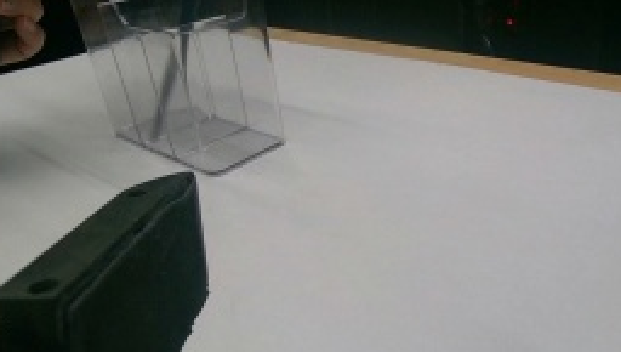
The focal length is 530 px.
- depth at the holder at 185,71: 29.8 cm
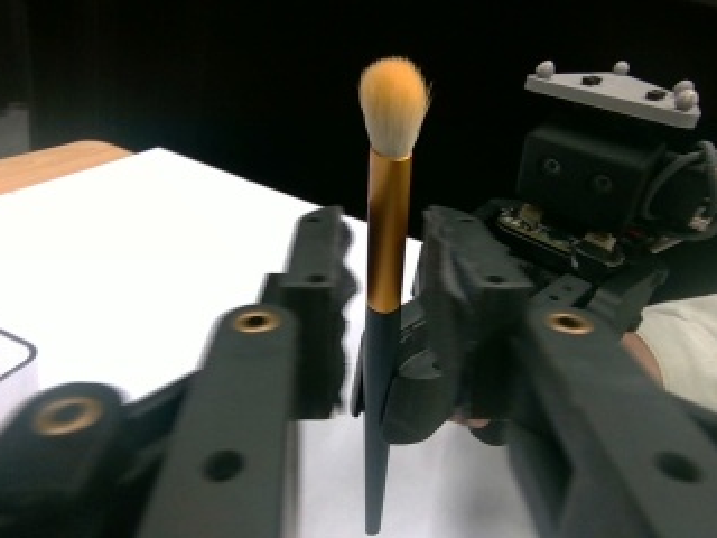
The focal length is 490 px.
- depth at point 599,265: 17.0 cm
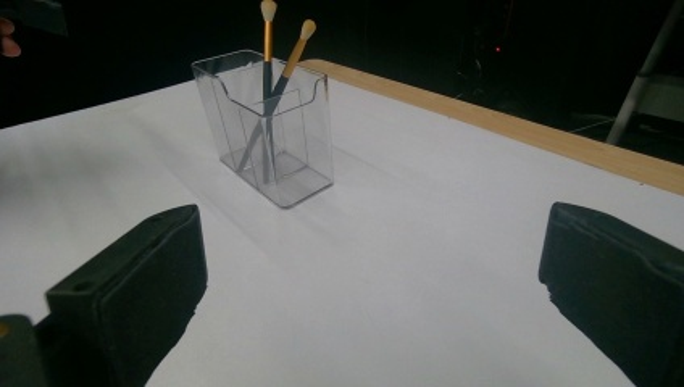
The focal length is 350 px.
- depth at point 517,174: 32.9 cm
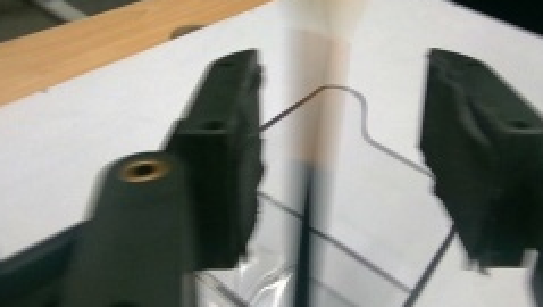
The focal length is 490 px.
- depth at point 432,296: 23.2 cm
